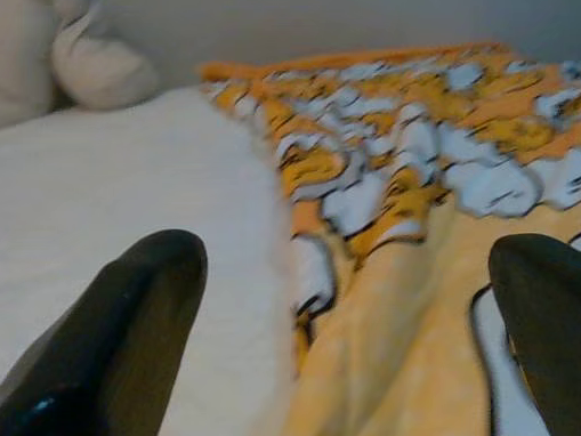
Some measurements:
* **the spot at (476, 330) depth (from camera) (cm):** 30
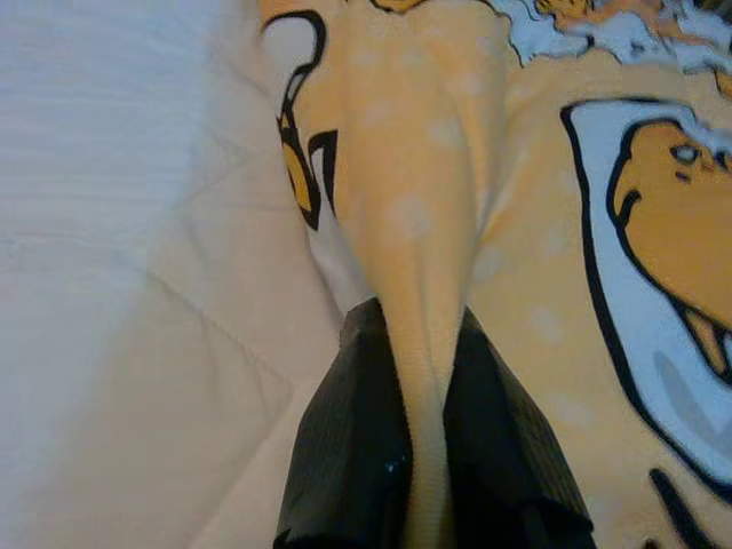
* **the spot at (220, 455) depth (from camera) (cm):** 15
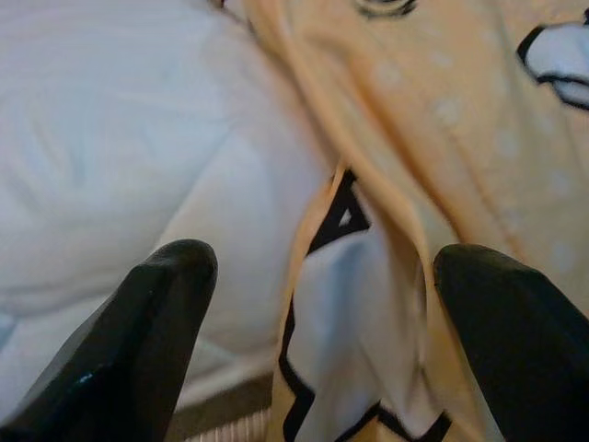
* **the spot at (190, 139) depth (from camera) (cm):** 18
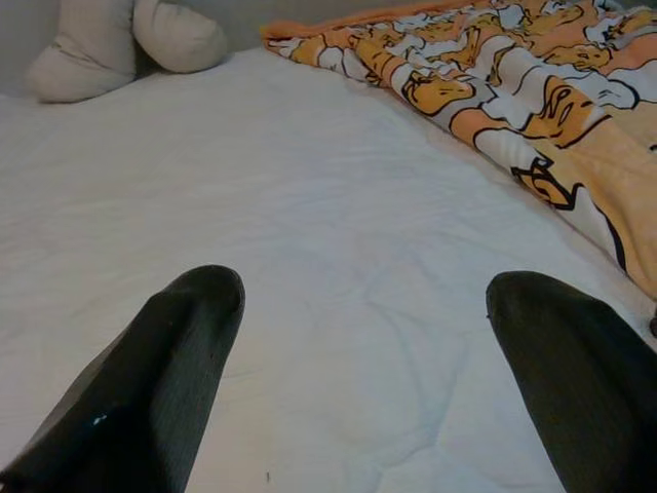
* **the spot at (639, 361) depth (from camera) (cm):** 6
